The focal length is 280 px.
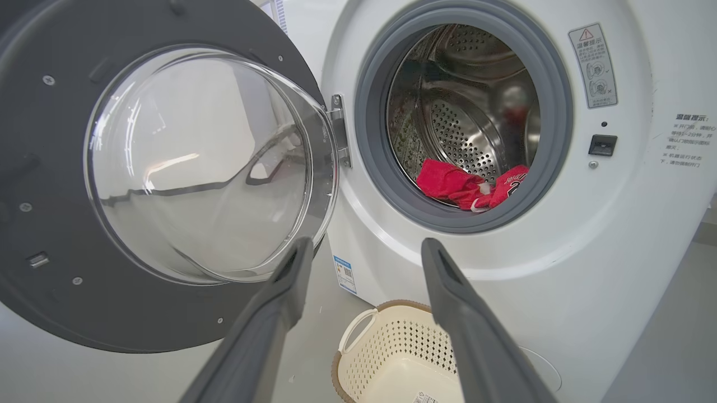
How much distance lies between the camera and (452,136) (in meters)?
0.78

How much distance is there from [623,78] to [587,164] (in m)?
0.09

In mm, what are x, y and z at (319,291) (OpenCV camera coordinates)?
(-116, 214, 847)

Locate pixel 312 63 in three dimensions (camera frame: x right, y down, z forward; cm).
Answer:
(-8.1, -29.1, 49.9)

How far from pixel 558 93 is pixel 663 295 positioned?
254 millimetres

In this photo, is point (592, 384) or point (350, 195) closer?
point (592, 384)

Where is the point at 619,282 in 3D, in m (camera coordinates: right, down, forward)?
(0.311, 0.072, 0.313)

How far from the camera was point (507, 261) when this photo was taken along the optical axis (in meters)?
0.42

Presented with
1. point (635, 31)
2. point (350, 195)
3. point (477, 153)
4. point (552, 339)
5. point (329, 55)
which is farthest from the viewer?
point (477, 153)

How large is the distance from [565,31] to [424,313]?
1.545ft

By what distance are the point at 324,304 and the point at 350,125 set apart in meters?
0.51

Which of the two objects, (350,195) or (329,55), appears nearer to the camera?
(329,55)

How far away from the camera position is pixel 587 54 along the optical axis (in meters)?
0.26

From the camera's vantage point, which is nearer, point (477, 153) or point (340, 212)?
point (340, 212)

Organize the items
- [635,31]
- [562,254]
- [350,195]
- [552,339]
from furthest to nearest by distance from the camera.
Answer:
[350,195] → [552,339] → [562,254] → [635,31]

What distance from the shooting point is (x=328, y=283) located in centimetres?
87.5

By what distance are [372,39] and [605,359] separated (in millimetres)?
571

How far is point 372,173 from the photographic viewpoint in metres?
0.54

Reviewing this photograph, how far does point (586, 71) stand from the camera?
270 mm

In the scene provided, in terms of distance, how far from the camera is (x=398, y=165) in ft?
1.92

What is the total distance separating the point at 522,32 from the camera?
291 mm

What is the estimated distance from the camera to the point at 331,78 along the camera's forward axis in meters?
0.51

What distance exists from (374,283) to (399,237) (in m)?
0.17
